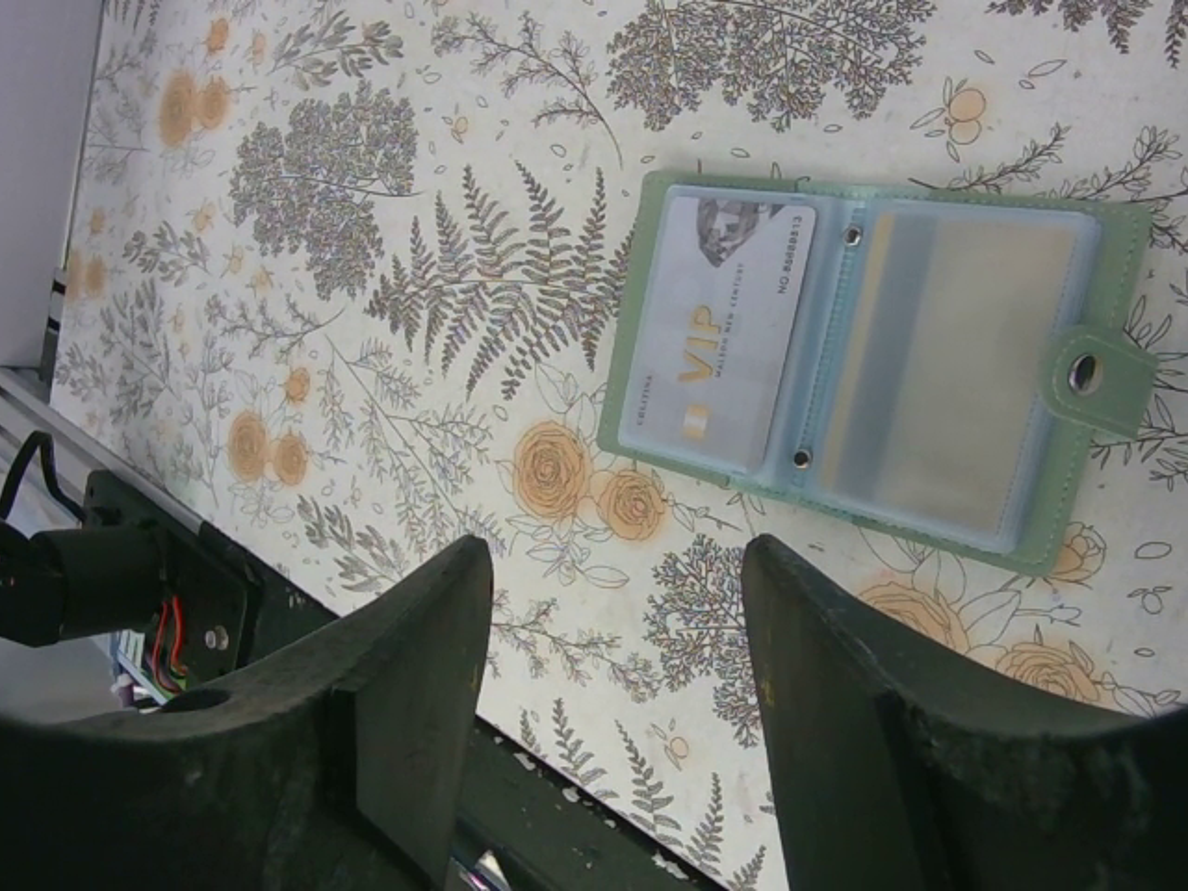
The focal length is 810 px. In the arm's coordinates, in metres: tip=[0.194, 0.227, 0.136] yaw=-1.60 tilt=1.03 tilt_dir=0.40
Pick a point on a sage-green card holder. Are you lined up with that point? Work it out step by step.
Sage-green card holder: pixel (877, 361)
Going straight down, the gripper lands at: (847, 518)
Gap right in the picture ≈ 0.012 m
Gap up in the picture ≈ 0.047 m
Picture right, in the arm's axes = (cos(yaw), sin(yaw)) = (cos(-1.60), sin(-1.60)) = (-0.029, -1.000)
Picture up, in the arm's axes = (-sin(yaw), cos(yaw)) = (1.000, -0.029)
Move = gap right * picture right + gap up * picture up = 0.012 * (-0.029, -1.000) + 0.047 * (1.000, -0.029) = (0.047, -0.013) m
Goal = tip + move = (0.194, 0.227) + (0.047, -0.013) = (0.241, 0.214) m
Distance to move = sqrt(0.047^2 + (-0.013)^2) = 0.049 m
Lined up (within 0.02 m)? 0.049 >= 0.02, so no
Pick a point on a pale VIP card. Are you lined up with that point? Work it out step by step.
Pale VIP card: pixel (724, 288)
Going straight down, the gripper lands at: (847, 518)
Gap right in the picture ≈ -0.038 m
Gap up in the picture ≈ 0.076 m
Picture right, in the arm's axes = (cos(yaw), sin(yaw)) = (cos(-1.60), sin(-1.60)) = (-0.029, -1.000)
Picture up, in the arm's axes = (-sin(yaw), cos(yaw)) = (1.000, -0.029)
Move = gap right * picture right + gap up * picture up = -0.038 * (-0.029, -1.000) + 0.076 * (1.000, -0.029) = (0.077, 0.036) m
Goal = tip + move = (0.194, 0.227) + (0.077, 0.036) = (0.271, 0.263) m
Distance to move = sqrt(0.077^2 + 0.036^2) = 0.085 m
Lined up (within 0.02 m)? 0.085 >= 0.02, so no
